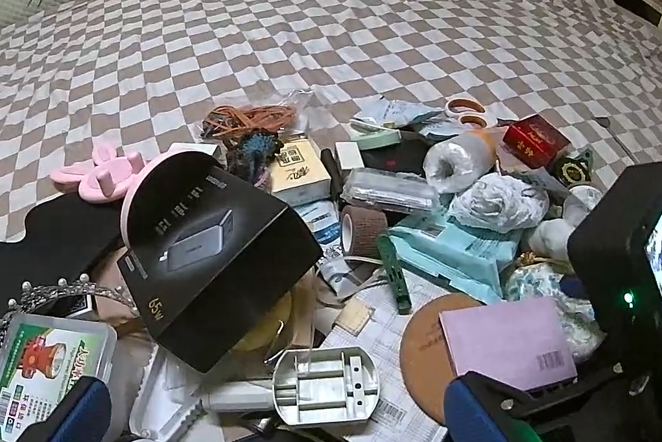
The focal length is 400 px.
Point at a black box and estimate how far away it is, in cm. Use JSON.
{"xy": [214, 261], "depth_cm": 20.5}
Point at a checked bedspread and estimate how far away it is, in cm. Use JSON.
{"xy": [311, 14], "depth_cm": 55.9}
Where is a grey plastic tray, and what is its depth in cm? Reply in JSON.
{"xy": [323, 385], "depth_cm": 22.9}
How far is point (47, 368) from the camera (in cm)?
21.2
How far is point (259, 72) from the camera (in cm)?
46.7
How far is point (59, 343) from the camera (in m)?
0.222
